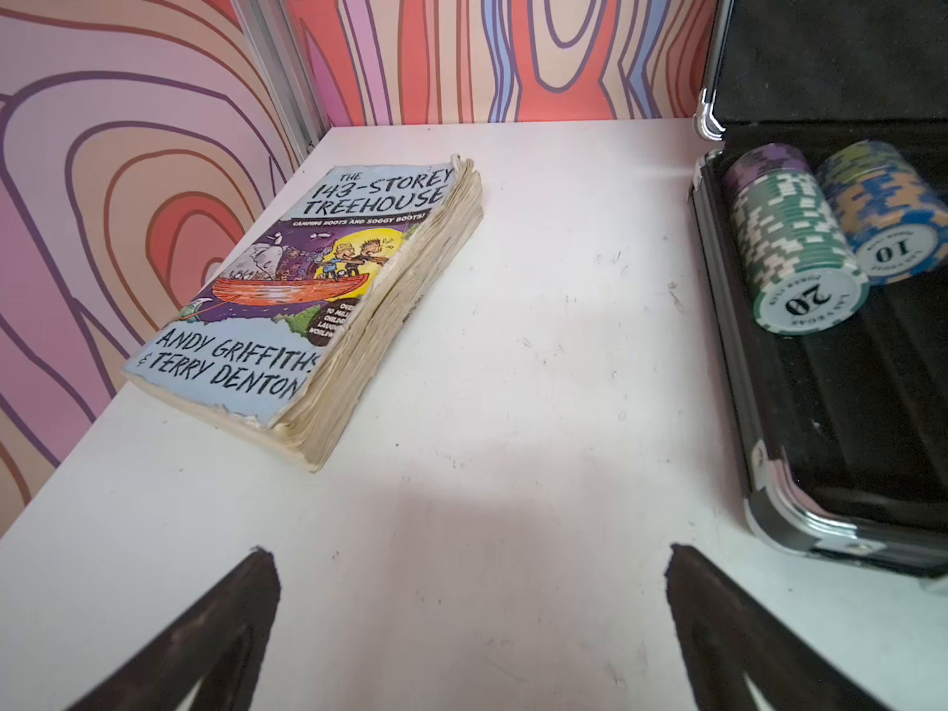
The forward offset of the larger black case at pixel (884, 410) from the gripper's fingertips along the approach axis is 69 millimeters.
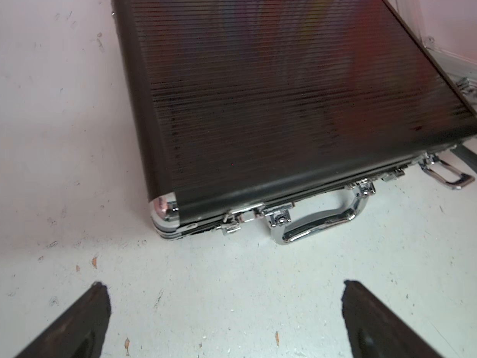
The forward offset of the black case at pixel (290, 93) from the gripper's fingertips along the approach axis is 149 millimeters.
